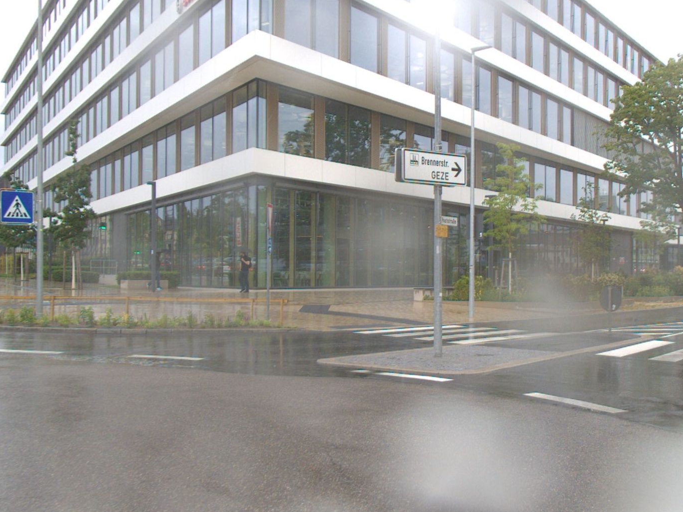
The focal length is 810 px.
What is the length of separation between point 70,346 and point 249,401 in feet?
42.8

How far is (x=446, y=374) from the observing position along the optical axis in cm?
1186

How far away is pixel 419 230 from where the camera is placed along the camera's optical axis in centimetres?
4854

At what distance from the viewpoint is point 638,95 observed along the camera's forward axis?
4536 cm

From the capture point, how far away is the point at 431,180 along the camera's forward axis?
46.4 feet

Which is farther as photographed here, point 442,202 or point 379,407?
point 442,202

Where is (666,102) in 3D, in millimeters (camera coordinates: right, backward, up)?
(18264, -44458, 8243)

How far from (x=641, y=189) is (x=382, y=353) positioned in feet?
133

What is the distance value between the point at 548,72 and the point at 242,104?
31099 millimetres

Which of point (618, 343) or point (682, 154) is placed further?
point (682, 154)

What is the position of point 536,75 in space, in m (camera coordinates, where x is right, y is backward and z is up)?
(3.40, -13.92, 3.01)

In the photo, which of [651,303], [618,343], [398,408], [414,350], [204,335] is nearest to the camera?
[398,408]

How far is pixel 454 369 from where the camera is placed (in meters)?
12.2

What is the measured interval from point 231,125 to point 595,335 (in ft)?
84.6

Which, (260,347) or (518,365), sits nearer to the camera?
(518,365)

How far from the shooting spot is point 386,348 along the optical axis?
46.4 ft

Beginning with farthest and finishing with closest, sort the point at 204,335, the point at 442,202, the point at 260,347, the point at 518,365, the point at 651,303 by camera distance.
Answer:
the point at 442,202
the point at 651,303
the point at 260,347
the point at 204,335
the point at 518,365

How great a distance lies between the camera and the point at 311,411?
860 cm

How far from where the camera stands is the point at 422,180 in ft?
45.9

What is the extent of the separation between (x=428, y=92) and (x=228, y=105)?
11177 millimetres

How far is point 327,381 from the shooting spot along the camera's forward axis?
37.0 ft

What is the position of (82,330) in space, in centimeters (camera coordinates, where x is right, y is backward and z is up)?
(-579, -1852, -160)

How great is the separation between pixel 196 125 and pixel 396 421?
38792mm
